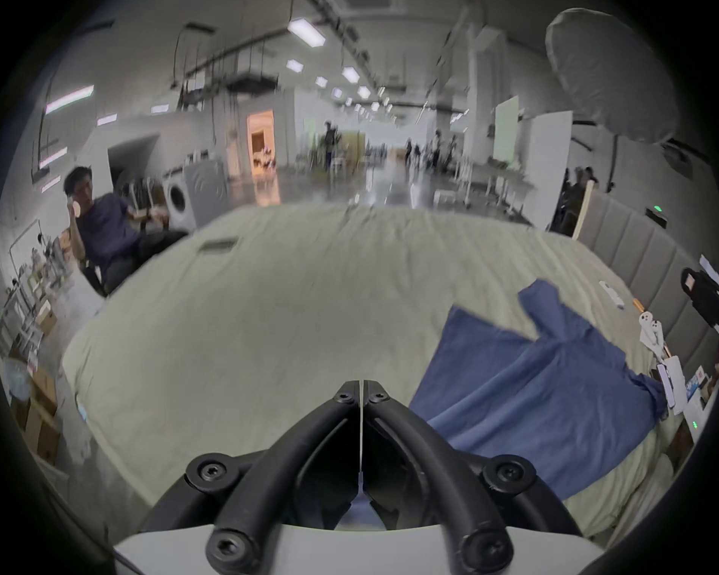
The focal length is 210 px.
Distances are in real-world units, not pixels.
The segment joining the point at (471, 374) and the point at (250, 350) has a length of 32.5 cm.
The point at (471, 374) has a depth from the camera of 26.0 cm.
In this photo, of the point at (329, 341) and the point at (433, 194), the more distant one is the point at (433, 194).
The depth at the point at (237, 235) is 65.5 cm.
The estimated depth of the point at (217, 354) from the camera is 27.9 cm.
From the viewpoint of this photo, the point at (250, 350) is 29.2 cm away.
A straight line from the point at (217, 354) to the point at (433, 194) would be 399.9 cm long.
